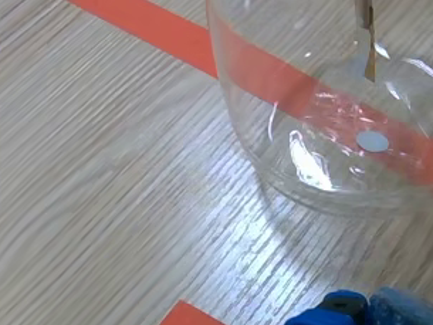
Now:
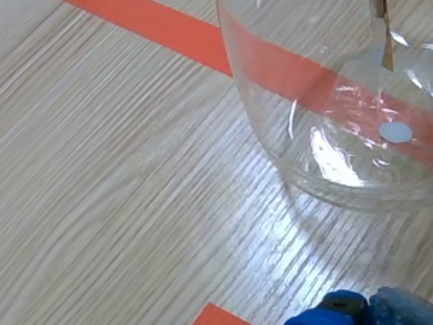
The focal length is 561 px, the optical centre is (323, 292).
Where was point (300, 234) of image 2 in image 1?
[275, 236]
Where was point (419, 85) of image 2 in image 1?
[397, 97]
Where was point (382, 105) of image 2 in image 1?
[360, 114]
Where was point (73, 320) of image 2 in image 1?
[37, 311]
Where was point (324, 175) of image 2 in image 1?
[301, 178]
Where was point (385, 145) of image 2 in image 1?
[362, 153]
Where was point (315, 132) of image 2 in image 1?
[294, 136]
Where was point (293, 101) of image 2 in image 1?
[273, 104]
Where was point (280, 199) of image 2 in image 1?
[256, 200]
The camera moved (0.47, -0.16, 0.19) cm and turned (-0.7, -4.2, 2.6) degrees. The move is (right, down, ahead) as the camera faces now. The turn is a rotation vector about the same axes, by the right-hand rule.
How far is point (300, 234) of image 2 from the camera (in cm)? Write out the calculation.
Match in image 1: (275, 236)
Lens distortion: small
With the camera's turn undone = (275, 236) rotated by (0.7, 4.2, -2.6) degrees = (314, 231)
Disparity in x = 314 − 300 = 14 px
Pixels from centre = 314 − 323 = -9 px
Depth = (focal length × move right − pixels from centre × move ahead) / disparity = (561 × 0.47 − (-9) × 0.19) / 14 = (263.67 − (-1.71)) / 14 = 265.38 / 14 = 19.0 cm
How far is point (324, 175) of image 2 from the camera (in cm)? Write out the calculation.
Match in image 1: (301, 178)
Lens distortion: small
With the camera's turn undone = (301, 178) rotated by (0.7, 4.2, -2.6) degrees = (337, 171)
Disparity in x = 337 − 324 = 13 px
Pixels from centre = 337 − 323 = 14 px
Depth = (focal length × move right − pixels from centre × move ahead) / disparity = (561 × 0.47 − 14 × 0.19) / 13 = (263.67 − 2.66) / 13 = 261.01 / 13 = 20.1 cm
